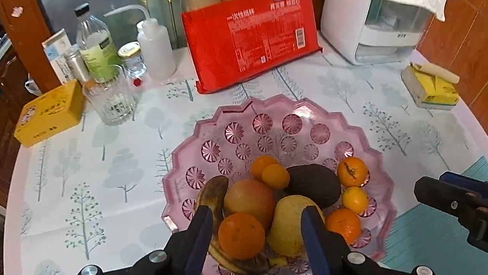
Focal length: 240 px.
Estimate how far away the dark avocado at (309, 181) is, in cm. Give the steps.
Actual size ≈ 6.9 cm
Edge pixels: (289, 174), (340, 194)
Apparent size = sqrt((340 - 289)^2 + (194 - 174)^2) = 55 px
Depth = focal length * actual size / apparent size = 240 * 6.9 / 55 = 30.1 cm
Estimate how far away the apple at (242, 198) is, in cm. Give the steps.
Actual size ≈ 5.5 cm
Edge pixels: (226, 192), (274, 210)
Apparent size = sqrt((274 - 226)^2 + (210 - 192)^2) = 51 px
Depth = focal length * actual size / apparent size = 240 * 5.5 / 51 = 25.9 cm
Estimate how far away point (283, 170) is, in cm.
28.5
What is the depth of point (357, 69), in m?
0.49
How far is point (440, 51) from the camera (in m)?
1.39
